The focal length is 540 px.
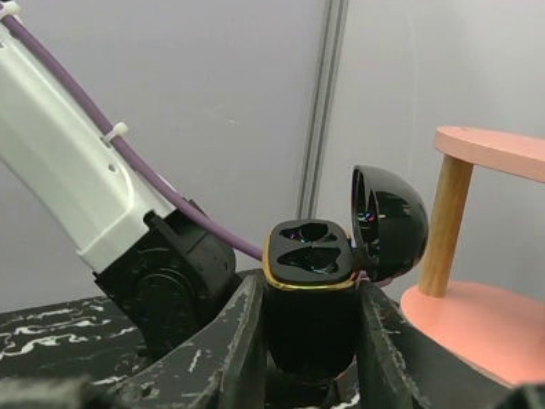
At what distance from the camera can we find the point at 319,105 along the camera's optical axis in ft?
3.44

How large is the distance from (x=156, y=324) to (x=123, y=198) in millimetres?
77

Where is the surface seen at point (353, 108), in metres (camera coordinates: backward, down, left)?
(-1.007, -0.180, -0.152)

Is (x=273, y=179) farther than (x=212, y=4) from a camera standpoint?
Yes

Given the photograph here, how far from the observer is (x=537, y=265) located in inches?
29.34

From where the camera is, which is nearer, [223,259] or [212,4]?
[223,259]

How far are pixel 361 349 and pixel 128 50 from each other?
0.79 metres

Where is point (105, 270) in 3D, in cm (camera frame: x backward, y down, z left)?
(-32.9, 4.0, 9.9)

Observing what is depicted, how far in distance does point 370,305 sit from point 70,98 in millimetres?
280

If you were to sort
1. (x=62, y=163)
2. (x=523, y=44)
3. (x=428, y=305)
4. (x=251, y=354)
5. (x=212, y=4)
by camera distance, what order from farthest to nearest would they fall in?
(x=212, y=4), (x=523, y=44), (x=428, y=305), (x=62, y=163), (x=251, y=354)

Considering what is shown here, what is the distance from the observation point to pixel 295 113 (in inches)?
41.15

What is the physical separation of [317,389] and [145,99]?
64.2 cm

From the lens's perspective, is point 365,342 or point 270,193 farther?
point 270,193

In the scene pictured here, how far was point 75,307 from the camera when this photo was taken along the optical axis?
0.82 metres

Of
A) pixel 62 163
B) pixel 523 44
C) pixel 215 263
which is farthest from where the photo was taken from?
pixel 523 44

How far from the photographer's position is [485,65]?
78.4cm

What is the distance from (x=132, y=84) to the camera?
847mm

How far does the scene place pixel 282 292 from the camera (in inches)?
4.75

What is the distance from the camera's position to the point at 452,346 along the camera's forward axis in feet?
1.42

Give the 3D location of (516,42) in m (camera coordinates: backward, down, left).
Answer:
(-0.741, -0.231, -0.346)

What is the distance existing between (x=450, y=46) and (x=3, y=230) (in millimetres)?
719

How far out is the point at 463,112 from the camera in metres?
0.82

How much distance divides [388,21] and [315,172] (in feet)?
1.06
